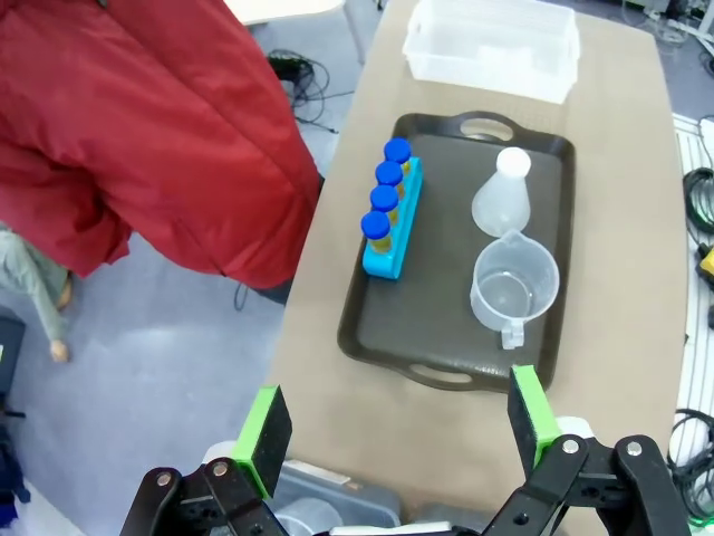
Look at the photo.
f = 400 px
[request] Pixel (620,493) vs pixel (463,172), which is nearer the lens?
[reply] pixel (620,493)
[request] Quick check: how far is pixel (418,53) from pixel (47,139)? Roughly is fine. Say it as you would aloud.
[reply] twenty-two inches
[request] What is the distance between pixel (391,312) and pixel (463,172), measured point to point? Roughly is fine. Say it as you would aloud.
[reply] nine inches
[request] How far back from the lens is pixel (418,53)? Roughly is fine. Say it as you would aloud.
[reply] twenty-three inches
